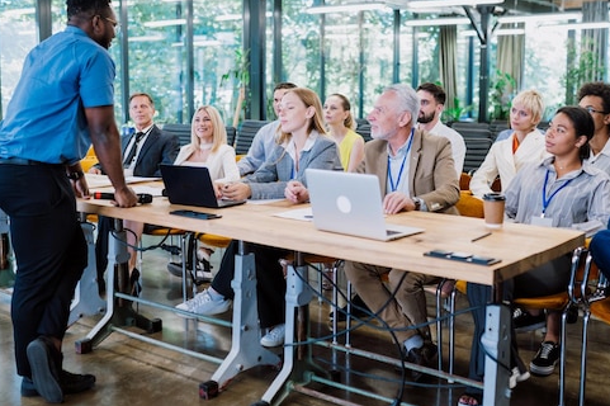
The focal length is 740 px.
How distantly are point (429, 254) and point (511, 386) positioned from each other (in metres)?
0.66

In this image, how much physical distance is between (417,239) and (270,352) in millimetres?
1171

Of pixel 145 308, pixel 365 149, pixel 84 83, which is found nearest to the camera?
pixel 84 83

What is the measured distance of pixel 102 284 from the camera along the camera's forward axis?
4911 mm

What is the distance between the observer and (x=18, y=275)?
3.06 m

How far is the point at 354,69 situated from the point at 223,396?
1182 cm

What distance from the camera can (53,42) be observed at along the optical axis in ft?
9.79

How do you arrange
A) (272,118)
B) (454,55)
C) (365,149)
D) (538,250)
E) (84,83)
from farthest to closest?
(454,55)
(272,118)
(365,149)
(84,83)
(538,250)

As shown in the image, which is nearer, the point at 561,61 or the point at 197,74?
the point at 197,74

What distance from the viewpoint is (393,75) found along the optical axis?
15.4m

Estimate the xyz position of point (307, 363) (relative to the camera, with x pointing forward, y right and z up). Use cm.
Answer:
(314, 1, -67)

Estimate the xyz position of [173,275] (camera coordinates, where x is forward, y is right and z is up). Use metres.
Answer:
(5.21, -0.91, -0.50)

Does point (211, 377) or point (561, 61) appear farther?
point (561, 61)

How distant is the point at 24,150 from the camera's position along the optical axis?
296cm

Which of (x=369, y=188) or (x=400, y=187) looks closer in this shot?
(x=369, y=188)

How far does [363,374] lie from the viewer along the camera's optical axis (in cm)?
304

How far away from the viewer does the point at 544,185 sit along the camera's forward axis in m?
3.32

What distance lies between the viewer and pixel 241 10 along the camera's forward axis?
483 inches

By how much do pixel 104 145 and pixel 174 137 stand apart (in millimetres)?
1843

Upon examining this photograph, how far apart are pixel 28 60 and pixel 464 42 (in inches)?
601

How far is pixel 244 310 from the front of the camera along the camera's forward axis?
3.11 metres

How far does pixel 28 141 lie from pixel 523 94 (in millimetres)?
3064

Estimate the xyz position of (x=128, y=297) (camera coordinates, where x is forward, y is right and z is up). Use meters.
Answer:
(3.73, -0.87, -0.47)
